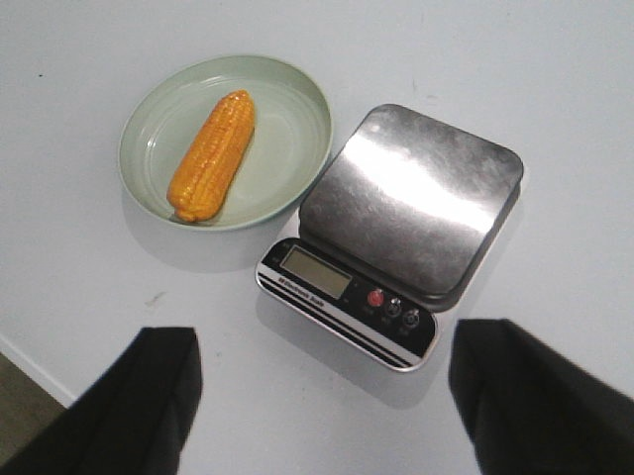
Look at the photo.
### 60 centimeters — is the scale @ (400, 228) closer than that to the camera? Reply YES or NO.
YES

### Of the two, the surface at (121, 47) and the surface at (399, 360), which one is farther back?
the surface at (121, 47)

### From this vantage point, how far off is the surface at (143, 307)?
40.3 centimeters

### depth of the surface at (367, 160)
39.9 centimeters

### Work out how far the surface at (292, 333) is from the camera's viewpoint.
37.8 centimeters

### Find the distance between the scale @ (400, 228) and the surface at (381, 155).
6.8 centimeters

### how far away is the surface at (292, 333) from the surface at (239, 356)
4.4 centimeters

